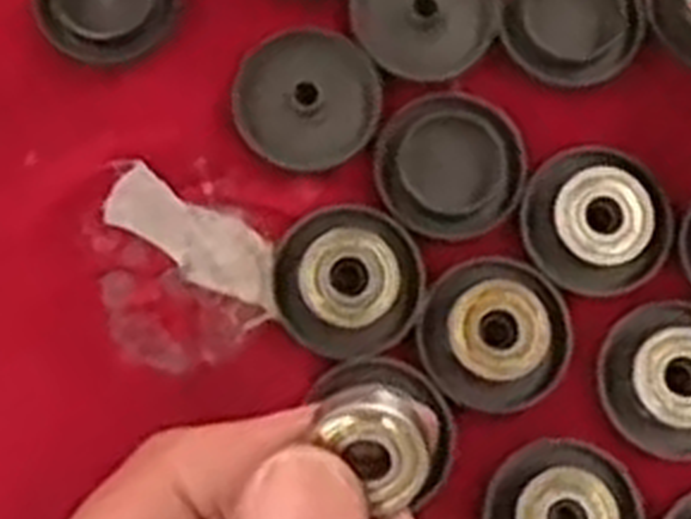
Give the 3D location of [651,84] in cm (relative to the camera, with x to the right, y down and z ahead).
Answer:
(7.1, -4.0, 31.7)

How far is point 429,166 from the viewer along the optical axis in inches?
12.23

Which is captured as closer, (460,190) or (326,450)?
(326,450)

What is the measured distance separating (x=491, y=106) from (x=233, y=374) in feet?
0.276

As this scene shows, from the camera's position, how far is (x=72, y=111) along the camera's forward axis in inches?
12.27

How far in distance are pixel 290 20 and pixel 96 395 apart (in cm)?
9.6

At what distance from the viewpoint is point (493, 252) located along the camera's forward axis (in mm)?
307

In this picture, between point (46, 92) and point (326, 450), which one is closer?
point (326, 450)

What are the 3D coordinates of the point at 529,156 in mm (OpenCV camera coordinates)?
(42, -23, 312)

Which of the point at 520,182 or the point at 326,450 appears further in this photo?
the point at 520,182

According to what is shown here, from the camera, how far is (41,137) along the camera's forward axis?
1.018 ft

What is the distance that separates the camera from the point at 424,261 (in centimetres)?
30.6

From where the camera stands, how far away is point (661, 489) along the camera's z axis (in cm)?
30.0

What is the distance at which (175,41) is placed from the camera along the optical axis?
0.313 meters

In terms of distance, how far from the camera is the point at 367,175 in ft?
1.013

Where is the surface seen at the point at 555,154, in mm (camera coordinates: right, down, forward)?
(47, -24, 308)

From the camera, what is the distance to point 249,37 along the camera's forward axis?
31.4 centimetres

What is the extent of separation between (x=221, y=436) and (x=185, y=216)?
7.1 cm

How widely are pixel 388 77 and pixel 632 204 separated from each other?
6.1 cm

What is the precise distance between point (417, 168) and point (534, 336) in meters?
0.046

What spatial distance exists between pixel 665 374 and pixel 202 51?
0.125 metres
